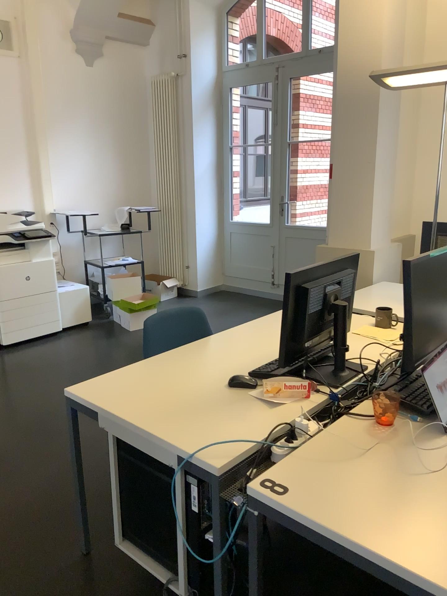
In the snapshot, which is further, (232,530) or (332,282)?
(332,282)

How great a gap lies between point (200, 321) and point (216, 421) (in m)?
0.95

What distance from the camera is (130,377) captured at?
1.96 metres

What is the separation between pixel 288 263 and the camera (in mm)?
4988

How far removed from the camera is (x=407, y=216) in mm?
4285

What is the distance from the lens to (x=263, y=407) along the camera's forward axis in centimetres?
171

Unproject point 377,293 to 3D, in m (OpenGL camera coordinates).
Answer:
(0.98, -0.01, -3.13)

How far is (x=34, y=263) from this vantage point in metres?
4.53

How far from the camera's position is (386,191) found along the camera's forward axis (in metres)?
3.51

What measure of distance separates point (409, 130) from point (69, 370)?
11.2 feet

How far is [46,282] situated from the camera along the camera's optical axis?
4629mm

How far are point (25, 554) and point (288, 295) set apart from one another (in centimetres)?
152

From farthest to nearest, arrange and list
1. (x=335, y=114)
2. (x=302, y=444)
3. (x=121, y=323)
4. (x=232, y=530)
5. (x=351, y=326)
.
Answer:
(x=121, y=323) → (x=335, y=114) → (x=351, y=326) → (x=302, y=444) → (x=232, y=530)

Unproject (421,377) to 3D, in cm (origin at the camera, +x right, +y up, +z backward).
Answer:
(61, -26, -152)

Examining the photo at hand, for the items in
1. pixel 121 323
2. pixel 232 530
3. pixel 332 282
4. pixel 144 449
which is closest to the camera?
pixel 232 530

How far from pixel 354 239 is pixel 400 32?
4.63 feet

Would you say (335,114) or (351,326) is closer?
(351,326)

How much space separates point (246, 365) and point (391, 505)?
38.1 inches

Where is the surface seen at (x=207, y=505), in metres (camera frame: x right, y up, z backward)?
(-0.05, -0.65, -1.51)

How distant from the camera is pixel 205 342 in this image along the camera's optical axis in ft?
7.78

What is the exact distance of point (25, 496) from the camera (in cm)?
239

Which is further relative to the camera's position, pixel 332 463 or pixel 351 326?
pixel 351 326

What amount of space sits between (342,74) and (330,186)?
2.53 ft
